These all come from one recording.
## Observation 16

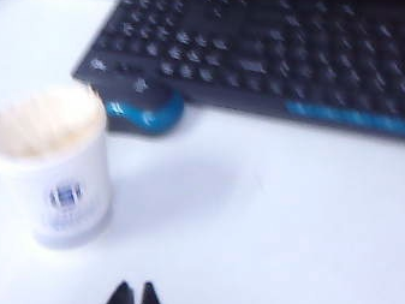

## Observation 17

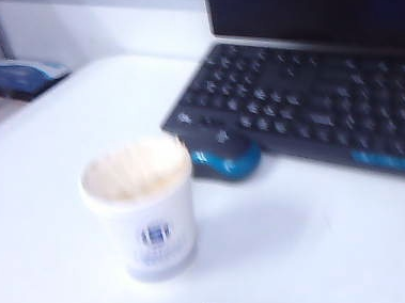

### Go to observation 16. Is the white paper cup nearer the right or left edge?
left

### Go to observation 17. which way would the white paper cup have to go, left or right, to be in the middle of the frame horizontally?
right

